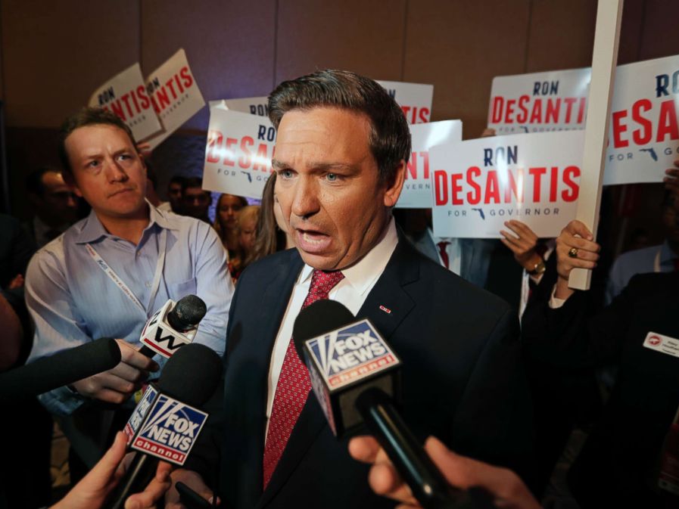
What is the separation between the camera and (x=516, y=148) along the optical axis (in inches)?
81.1

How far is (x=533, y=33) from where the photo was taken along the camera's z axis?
5583 millimetres

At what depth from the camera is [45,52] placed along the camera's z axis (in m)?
4.97

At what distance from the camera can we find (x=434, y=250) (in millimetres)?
2852

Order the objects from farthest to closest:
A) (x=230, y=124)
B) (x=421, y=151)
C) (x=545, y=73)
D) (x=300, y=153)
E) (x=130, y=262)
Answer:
(x=545, y=73), (x=230, y=124), (x=421, y=151), (x=130, y=262), (x=300, y=153)

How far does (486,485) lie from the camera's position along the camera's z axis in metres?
0.60

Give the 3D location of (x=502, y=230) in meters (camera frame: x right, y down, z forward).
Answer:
(0.78, -0.12, 2.12)

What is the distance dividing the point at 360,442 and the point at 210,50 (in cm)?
574

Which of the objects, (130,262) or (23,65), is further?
(23,65)

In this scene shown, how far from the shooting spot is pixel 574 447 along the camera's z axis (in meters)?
3.30

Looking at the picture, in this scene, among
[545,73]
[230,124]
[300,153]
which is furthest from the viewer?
[545,73]

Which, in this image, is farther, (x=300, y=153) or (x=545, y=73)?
(x=545, y=73)

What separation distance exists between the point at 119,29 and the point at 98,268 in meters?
4.68

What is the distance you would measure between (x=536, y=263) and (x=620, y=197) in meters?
4.55

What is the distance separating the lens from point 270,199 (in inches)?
91.2

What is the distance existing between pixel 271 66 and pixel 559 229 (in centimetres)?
455

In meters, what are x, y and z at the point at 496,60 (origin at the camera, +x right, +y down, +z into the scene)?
(2.01, -2.48, 5.62)

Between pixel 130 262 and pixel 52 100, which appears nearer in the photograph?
pixel 130 262

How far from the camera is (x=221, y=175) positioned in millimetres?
3069

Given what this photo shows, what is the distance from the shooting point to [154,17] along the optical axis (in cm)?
514

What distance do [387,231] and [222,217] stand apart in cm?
266

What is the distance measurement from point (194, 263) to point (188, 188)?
2654 mm

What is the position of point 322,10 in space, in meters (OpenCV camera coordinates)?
(-0.21, -3.04, 5.40)
